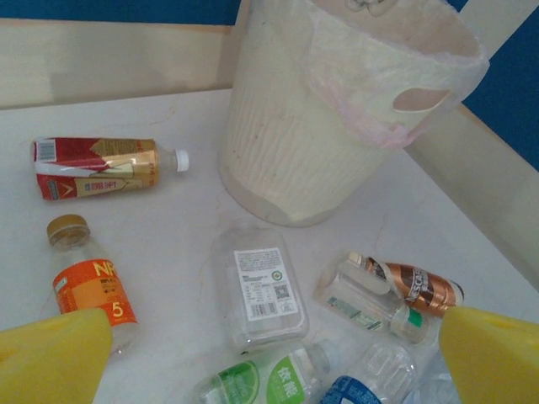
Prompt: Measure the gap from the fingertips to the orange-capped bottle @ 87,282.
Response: Approx. 28.3 centimetres

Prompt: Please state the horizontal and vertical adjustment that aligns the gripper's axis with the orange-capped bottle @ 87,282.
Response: Left: 17.6 centimetres; down: 13.2 centimetres

